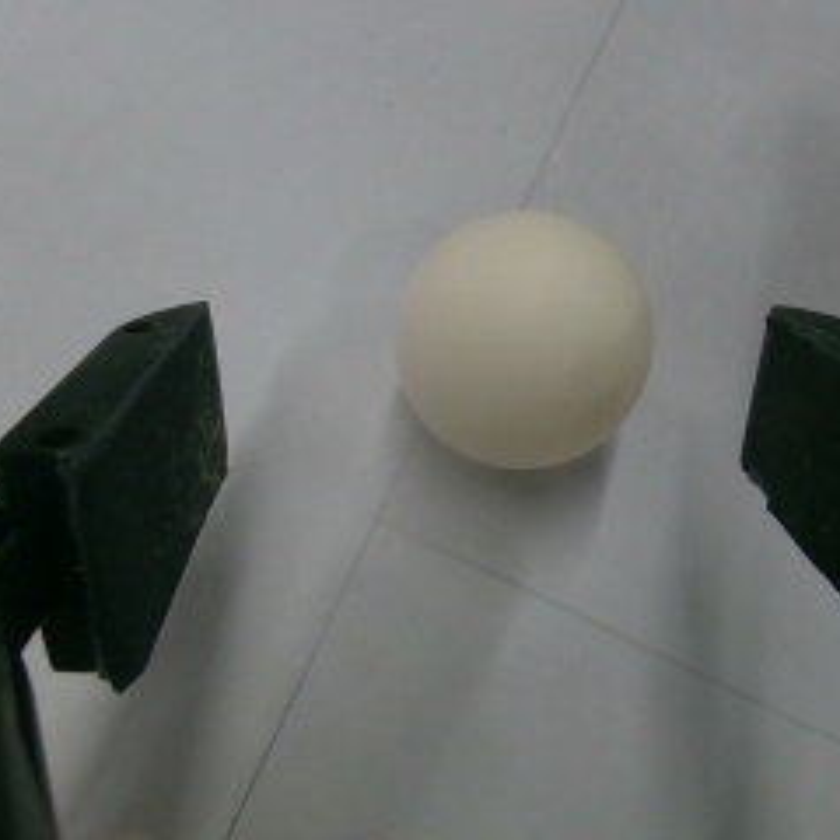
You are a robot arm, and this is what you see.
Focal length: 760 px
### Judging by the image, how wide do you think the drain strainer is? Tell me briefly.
I can't find the drain strainer in this picture.

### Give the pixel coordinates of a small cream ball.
(526, 337)

